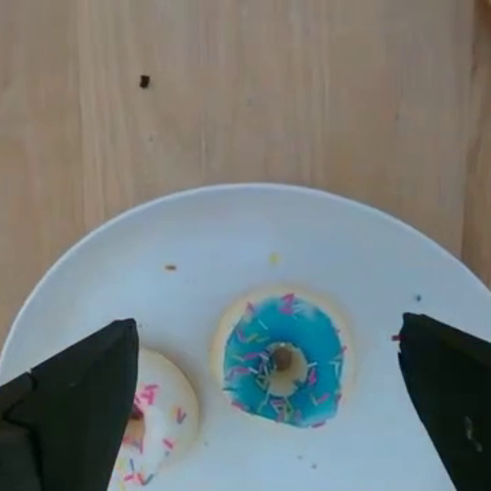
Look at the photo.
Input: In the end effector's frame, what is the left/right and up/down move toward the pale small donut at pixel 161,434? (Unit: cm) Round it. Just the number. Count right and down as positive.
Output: [-3, 6]
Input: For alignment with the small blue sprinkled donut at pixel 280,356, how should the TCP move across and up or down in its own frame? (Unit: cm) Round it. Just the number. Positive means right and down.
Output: [1, 3]
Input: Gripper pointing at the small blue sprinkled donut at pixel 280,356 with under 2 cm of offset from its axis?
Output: no
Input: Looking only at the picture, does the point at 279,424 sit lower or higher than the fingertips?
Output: lower
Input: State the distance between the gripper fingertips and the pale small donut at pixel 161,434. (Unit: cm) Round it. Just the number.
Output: 7
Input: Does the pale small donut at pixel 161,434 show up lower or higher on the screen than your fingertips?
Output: lower
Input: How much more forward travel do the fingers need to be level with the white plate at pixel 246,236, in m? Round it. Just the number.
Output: 0.06
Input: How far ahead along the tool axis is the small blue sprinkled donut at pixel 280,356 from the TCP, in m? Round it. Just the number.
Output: 0.03
